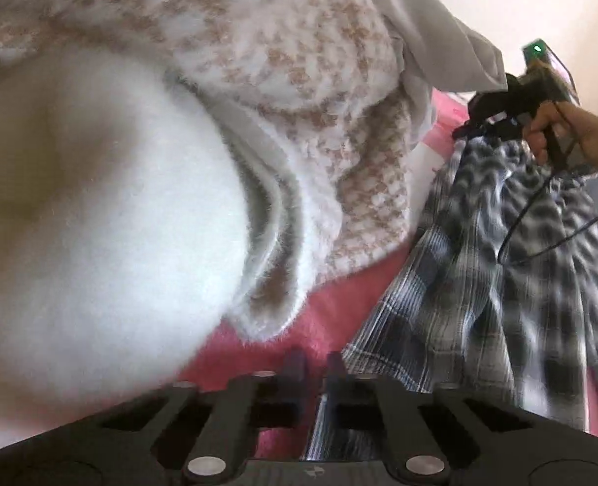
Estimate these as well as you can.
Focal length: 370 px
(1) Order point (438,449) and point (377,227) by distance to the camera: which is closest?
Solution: Point (438,449).
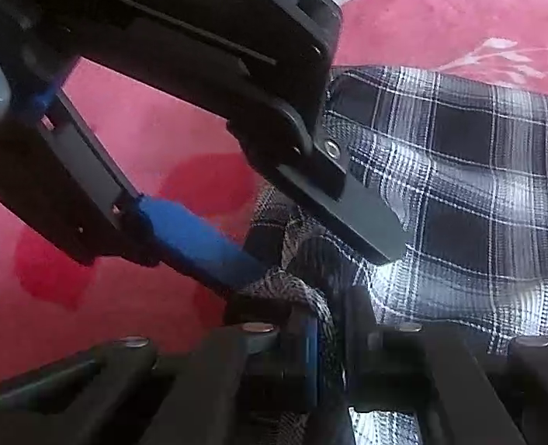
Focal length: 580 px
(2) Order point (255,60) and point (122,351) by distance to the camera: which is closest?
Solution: Point (122,351).
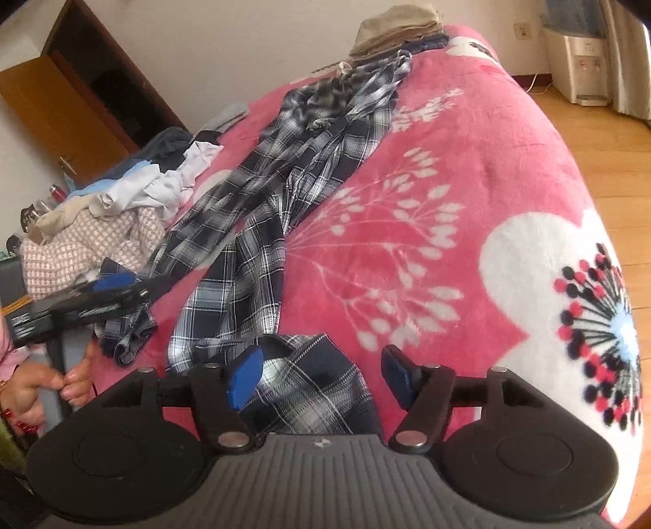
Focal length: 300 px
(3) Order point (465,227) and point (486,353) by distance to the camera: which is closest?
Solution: Point (486,353).
